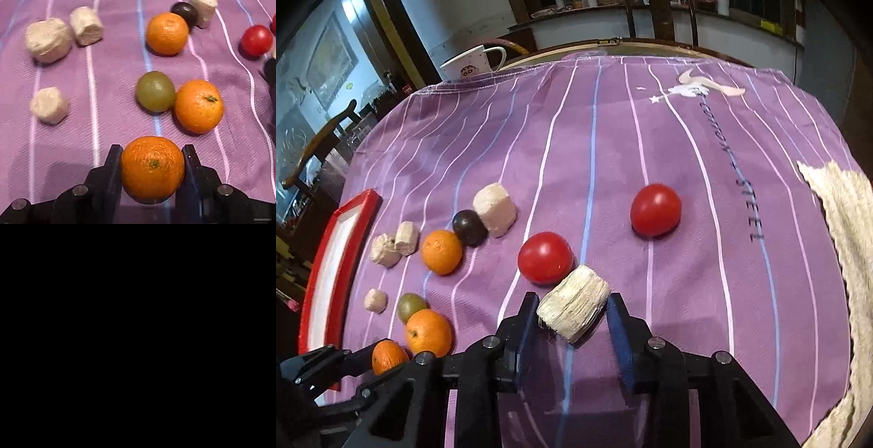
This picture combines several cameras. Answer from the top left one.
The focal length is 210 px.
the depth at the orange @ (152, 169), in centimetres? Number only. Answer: 10.0
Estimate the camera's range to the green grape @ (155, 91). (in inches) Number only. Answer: 5.1
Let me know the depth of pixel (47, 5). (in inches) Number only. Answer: 6.6
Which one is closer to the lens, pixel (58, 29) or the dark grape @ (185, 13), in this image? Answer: pixel (58, 29)
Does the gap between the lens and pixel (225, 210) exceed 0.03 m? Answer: Yes.
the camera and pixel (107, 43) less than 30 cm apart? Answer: Yes.
